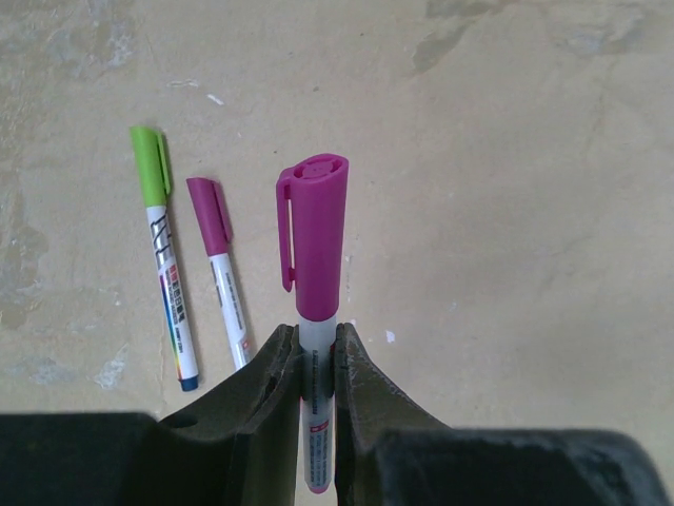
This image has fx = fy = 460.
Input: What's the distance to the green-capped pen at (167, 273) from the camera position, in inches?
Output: ~9.3 in
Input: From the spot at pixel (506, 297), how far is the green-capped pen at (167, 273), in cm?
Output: ~17.9 cm
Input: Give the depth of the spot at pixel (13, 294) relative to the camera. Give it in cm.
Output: ~25.2 cm
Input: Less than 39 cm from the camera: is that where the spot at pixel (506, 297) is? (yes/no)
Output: yes
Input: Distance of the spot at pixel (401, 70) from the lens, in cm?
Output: ~23.6 cm
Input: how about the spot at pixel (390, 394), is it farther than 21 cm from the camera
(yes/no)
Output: no
